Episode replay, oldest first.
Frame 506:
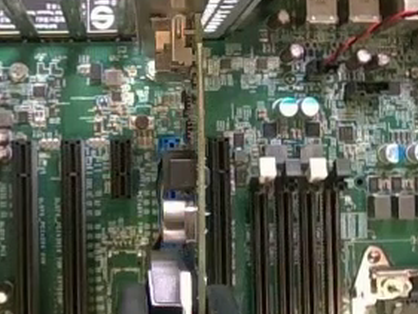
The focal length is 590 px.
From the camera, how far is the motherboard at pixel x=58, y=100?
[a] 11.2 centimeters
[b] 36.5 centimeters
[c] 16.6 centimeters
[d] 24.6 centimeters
d
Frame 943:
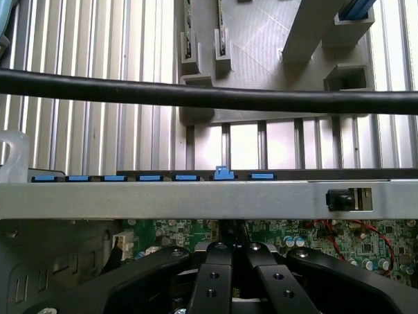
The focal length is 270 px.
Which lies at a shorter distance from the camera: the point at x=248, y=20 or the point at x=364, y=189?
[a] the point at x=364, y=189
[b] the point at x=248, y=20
a
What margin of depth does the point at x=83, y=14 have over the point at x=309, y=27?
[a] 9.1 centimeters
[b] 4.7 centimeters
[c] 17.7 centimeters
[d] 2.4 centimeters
a
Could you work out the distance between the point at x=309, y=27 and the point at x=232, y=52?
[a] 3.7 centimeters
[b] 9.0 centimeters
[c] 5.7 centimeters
b
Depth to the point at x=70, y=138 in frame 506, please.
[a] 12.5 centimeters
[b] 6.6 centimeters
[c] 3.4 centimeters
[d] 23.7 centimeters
d
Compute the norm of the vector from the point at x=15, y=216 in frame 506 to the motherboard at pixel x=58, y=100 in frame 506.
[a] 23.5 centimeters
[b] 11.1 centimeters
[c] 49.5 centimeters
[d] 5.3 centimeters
d
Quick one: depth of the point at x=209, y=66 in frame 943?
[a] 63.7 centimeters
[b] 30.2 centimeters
b
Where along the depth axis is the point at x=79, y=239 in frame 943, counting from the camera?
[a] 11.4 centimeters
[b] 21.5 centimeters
b
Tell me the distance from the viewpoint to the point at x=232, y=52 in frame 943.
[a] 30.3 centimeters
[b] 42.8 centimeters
a
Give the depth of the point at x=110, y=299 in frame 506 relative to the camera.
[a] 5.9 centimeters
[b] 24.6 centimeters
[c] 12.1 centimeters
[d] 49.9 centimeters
b
